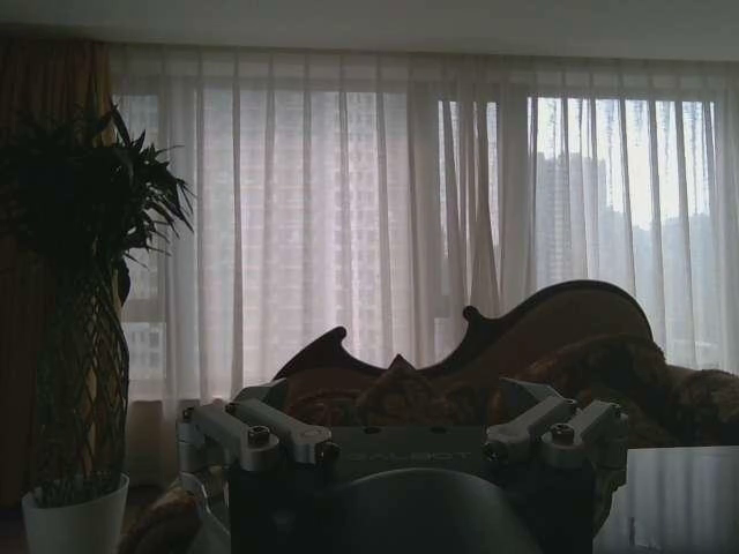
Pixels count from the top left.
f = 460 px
How far from the camera would you say pixel (137, 337) is, in metres?
2.4 m.
Tell me which of the tall plant near (81, 347) and pixel (202, 30) sits nearer to the lens.
The tall plant near (81, 347).
Range to pixel (178, 382), in metres?
2.4 m.
